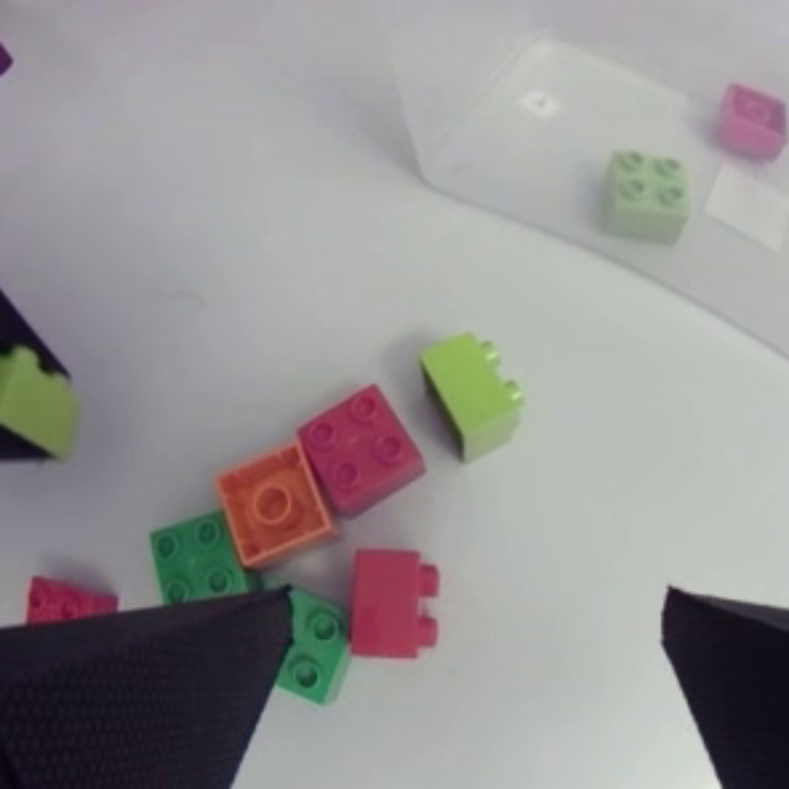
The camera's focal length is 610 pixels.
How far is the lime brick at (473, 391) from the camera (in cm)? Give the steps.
Physical size ~ 2.2 cm
Endpoints: (441, 408), (505, 376)
Size in the image = sqrt((505 - 441)**2 + (408 - 376)**2) = 72 px
Depth = focal length * physical size / size in the image = 610 * 2.2 / 72 = 18.6 cm
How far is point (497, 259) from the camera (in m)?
0.24
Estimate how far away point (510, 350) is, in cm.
22.5
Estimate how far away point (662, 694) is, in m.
0.19
